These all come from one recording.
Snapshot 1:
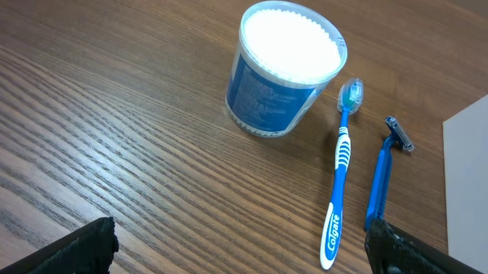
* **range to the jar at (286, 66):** 17.7cm.
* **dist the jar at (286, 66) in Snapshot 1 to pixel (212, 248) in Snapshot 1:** 13.6cm.
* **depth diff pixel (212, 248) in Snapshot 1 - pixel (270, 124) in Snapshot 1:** -3.9cm.
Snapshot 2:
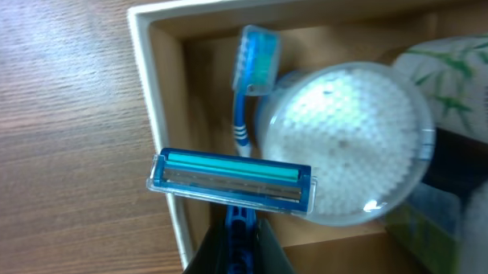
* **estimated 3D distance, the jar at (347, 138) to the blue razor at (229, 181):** 7.0cm.
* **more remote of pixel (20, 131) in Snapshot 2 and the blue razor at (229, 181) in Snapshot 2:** Pixel (20, 131) in Snapshot 2.
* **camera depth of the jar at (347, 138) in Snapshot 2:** 12.2cm.
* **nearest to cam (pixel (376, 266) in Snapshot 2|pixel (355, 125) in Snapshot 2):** Pixel (355, 125) in Snapshot 2.
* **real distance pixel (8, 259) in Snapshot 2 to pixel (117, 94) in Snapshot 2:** 17.7cm.
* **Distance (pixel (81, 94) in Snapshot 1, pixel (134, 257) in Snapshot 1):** 14.4cm.
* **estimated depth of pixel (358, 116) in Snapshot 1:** 27.9cm.
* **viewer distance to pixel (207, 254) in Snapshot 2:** 6.6cm.
